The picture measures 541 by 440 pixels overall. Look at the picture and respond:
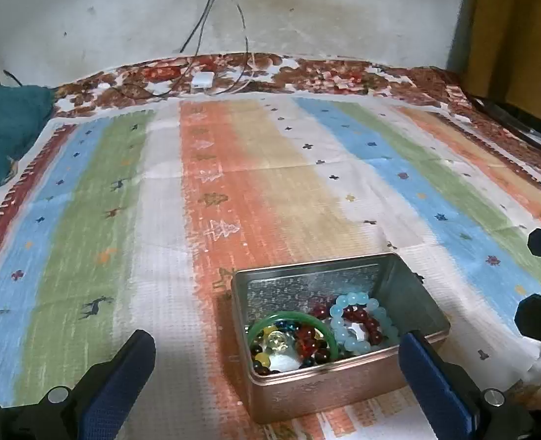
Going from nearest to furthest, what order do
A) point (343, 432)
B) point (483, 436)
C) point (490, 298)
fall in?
point (483, 436), point (343, 432), point (490, 298)

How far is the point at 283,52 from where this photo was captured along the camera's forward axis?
1078 mm

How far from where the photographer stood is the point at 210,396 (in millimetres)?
193

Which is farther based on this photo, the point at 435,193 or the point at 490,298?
the point at 435,193

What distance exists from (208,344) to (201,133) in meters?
0.47

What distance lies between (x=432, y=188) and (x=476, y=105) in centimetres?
92.6

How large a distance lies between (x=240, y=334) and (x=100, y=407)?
0.387 feet

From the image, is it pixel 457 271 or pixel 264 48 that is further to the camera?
pixel 264 48

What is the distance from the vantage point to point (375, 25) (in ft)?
3.47

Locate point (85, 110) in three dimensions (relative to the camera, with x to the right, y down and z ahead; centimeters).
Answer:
(-55.4, -34.3, 74.7)

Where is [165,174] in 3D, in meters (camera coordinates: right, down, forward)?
(-0.168, -0.074, 0.460)

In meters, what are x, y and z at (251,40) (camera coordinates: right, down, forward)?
(-0.077, -0.697, 1.020)

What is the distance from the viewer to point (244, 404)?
19.1cm

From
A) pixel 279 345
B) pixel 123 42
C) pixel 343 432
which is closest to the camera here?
pixel 343 432

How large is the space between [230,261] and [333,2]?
3.855 ft

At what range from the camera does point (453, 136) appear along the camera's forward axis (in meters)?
0.77

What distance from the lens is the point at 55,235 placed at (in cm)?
33.3

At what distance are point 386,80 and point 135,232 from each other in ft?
3.60

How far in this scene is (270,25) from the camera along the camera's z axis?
3.273 ft

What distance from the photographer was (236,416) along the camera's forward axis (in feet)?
0.60

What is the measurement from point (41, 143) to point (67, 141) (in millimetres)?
102

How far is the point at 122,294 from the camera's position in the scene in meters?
0.27

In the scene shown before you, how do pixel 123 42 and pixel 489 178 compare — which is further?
pixel 123 42
